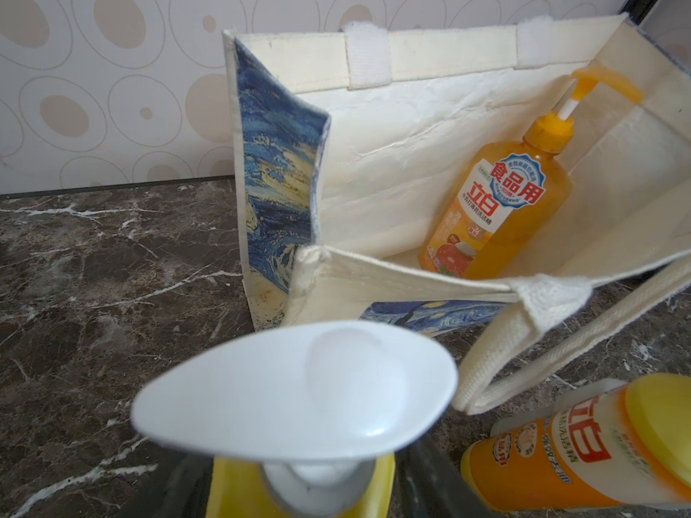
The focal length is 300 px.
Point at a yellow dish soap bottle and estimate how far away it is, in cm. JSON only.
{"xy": [513, 190], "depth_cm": 29.7}
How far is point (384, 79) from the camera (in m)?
0.21
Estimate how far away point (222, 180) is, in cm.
53.8
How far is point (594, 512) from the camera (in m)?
0.29
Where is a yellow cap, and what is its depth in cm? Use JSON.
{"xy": [549, 135], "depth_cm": 27.6}
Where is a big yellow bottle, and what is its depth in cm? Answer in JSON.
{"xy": [637, 445], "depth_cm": 15.2}
